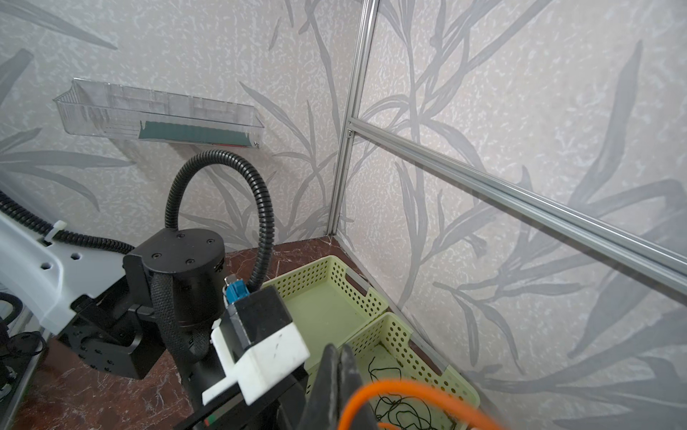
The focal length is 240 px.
[request] I'd like the distance from the camera to the point at (470, 66). Use inches. Leave out the unit.
[reply] 18
[request] what depth is the point at (255, 20) at
Use inches. Leave out the unit.
[reply] 23
[request] Give the depth of the point at (466, 295) relative to the camera. Use inches. Leave out the unit.
[reply] 20
[request] I'm wondering how far the point at (466, 295) is from the point at (470, 66). Use inches. Leave out the unit.
[reply] 17
[request] closest to cam between the point at (608, 376) and the point at (549, 399)?
[reply] point at (608, 376)
[request] Find the depth of the point at (274, 152). Use inches. Leave out the unit.
[reply] 29
[request] how far is it the point at (255, 20) to the point at (491, 410)
Use inches. Leave out the unit.
[reply] 37
